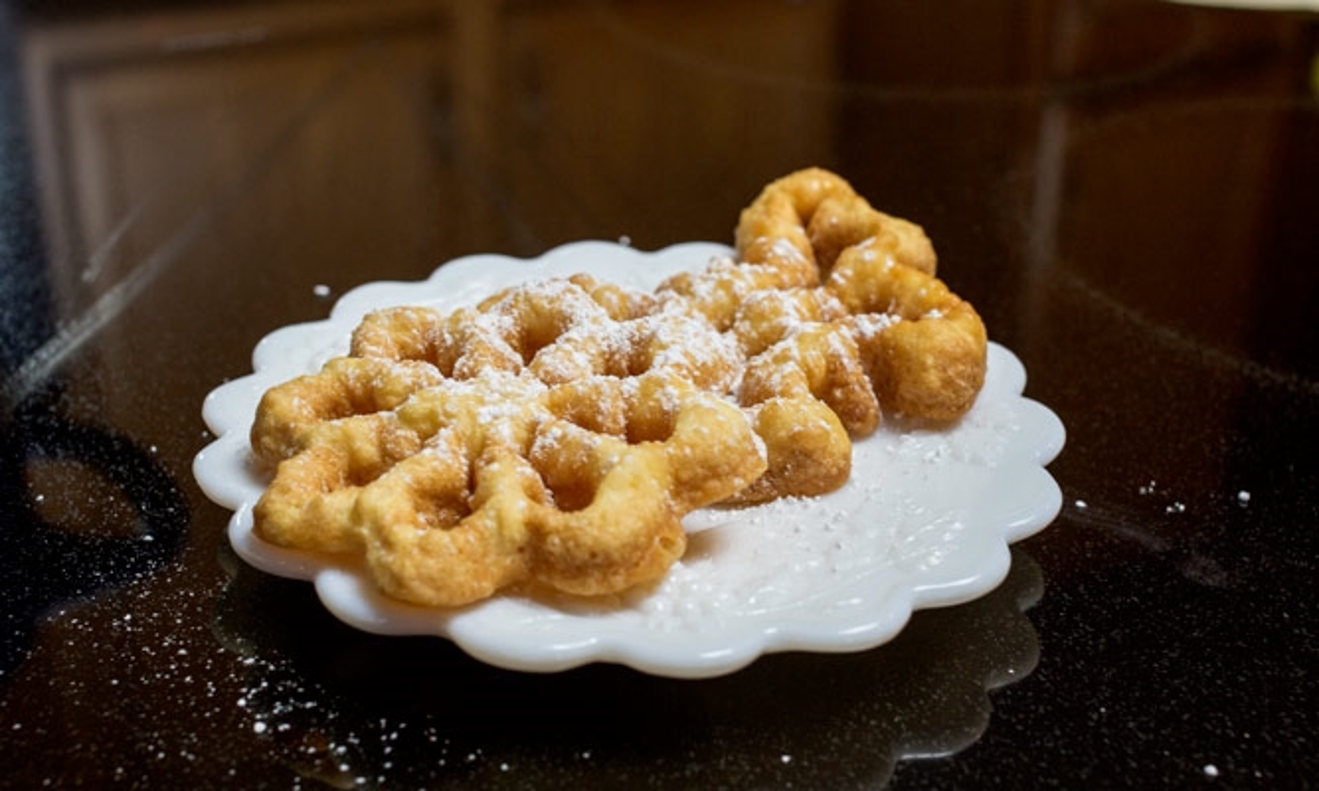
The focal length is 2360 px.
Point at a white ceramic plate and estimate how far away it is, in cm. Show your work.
Location: (728, 556)
Edge pixels: (194, 467), (1043, 527)
Apparent size = √((1043 - 194)² + (527 - 467)²) = 851 px
True size ≈ 20.3 cm
Distance from the camera = focal length × true size / apparent size = 2360 × 20.3 / 851 = 56.3 cm
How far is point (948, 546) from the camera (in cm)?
56.2
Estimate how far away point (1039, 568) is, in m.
0.594
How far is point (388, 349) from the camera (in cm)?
62.1
